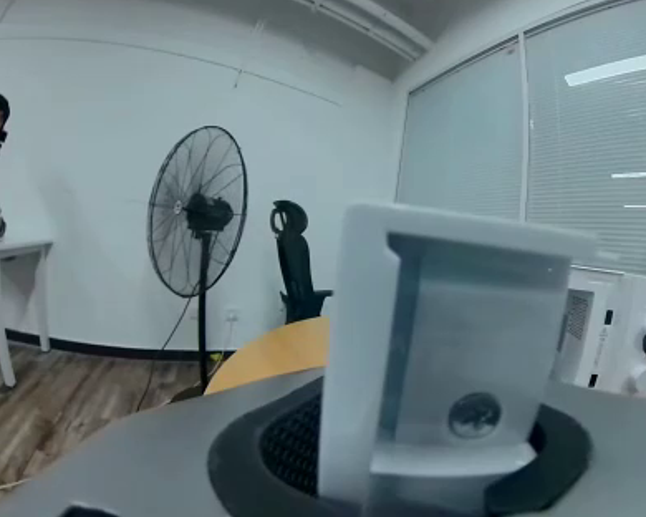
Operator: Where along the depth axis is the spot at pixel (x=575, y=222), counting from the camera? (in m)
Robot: 0.68 metres.
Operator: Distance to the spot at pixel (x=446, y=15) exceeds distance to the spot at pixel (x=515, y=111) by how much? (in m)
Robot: 0.47 metres.
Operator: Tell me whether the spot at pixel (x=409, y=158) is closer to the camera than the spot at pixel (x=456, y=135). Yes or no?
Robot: No.
